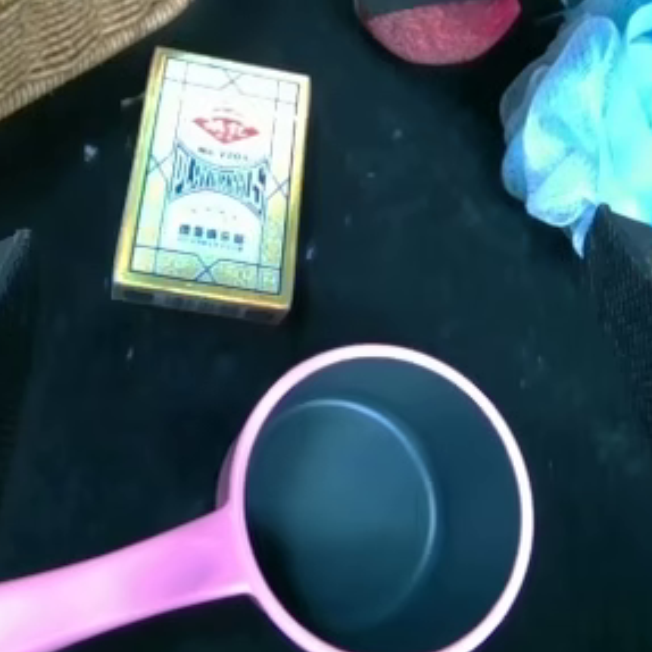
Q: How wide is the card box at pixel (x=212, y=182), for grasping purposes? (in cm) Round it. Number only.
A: 6
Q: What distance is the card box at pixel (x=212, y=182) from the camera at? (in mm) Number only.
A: 259
